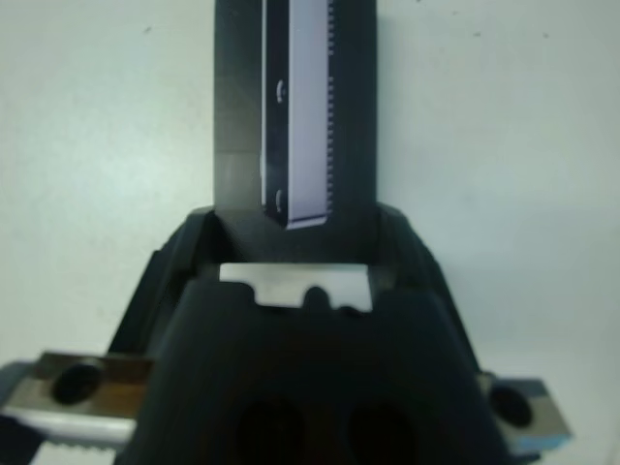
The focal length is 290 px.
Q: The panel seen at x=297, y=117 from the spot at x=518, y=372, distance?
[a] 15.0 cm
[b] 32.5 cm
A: a
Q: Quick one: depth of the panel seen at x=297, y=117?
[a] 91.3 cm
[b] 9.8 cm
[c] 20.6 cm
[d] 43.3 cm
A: b
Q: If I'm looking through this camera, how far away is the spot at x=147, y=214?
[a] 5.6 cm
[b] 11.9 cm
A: b
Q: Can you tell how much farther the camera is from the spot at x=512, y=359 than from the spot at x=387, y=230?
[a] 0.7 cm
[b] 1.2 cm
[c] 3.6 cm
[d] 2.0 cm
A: c
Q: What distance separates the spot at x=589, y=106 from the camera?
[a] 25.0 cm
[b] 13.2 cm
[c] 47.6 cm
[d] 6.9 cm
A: b
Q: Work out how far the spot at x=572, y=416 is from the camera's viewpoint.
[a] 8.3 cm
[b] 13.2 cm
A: b
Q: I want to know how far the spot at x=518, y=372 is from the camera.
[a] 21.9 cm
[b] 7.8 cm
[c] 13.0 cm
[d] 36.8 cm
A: c
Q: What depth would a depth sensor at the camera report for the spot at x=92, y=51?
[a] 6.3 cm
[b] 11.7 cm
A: b
